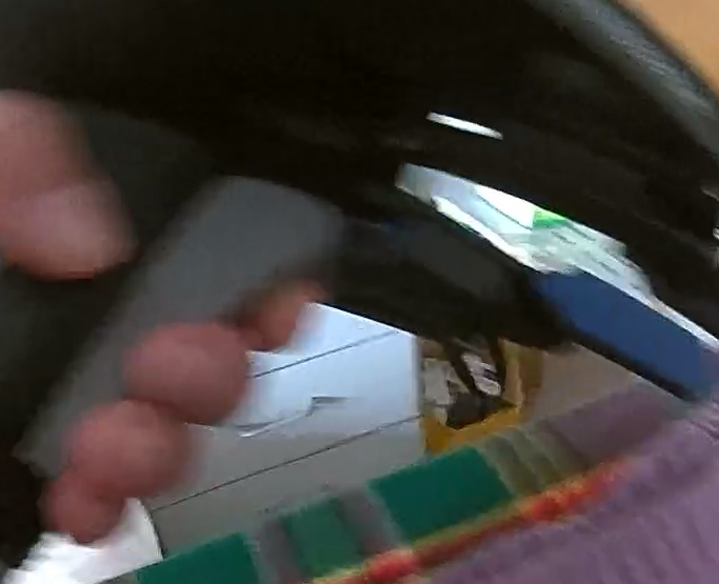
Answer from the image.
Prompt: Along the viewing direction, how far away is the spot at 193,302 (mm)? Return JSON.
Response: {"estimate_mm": 104}

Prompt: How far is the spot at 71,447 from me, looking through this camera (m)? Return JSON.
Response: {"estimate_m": 0.092}

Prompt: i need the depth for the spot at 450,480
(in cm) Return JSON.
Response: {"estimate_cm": 21.0}

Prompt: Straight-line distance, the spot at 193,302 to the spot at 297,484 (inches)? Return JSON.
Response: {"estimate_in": 31.9}

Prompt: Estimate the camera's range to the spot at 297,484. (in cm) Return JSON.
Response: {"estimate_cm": 86.8}

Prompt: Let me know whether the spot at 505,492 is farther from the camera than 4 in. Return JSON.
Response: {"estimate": true}

